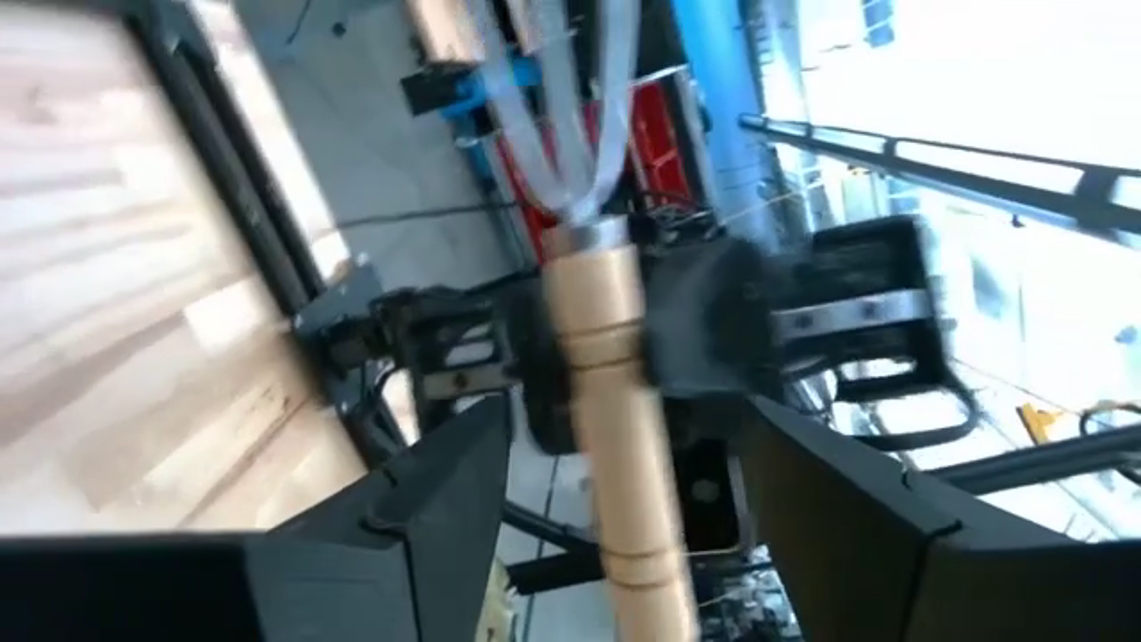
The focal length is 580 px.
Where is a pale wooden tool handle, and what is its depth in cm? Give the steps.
Location: (592, 282)
Endpoints: (587, 454), (665, 441)
Apparent size = sqrt((665 - 587)^2 + (454 - 441)^2) = 79 px
True size ≈ 1.8 cm
Depth = focal length * true size / apparent size = 580 * 1.8 / 79 = 13.2 cm
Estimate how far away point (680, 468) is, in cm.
21.4
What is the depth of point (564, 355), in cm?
12.9
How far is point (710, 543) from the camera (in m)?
0.207
